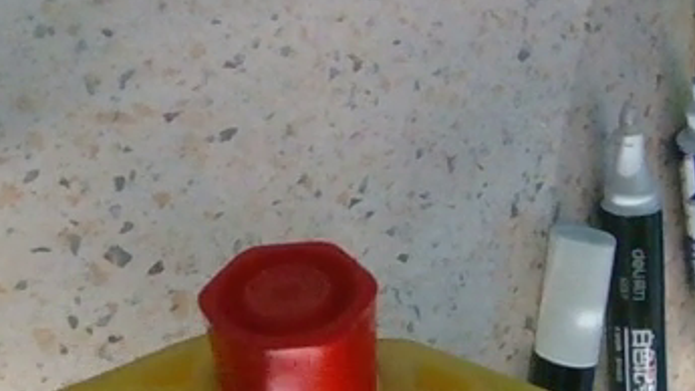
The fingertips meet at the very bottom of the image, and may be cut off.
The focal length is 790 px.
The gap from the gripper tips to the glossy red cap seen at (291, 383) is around 2.0cm.
